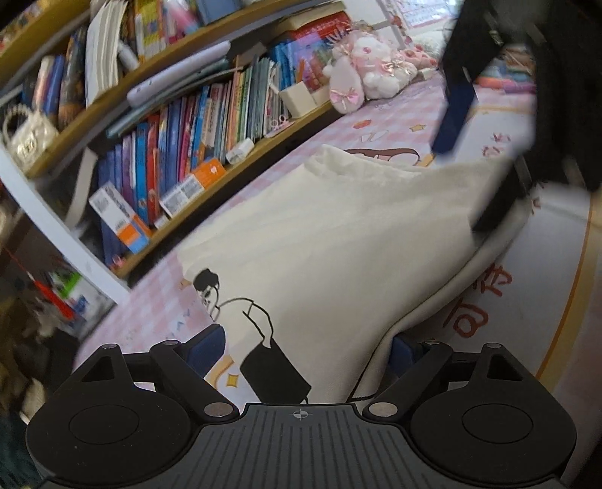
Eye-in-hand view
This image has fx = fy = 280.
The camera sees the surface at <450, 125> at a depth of 0.136 meters.
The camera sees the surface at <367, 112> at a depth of 0.511 meters.
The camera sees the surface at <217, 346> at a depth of 0.120 meters.
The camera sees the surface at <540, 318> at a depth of 0.121 meters.
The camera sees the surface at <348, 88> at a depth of 0.514 meters.
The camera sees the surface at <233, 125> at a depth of 0.553 meters.
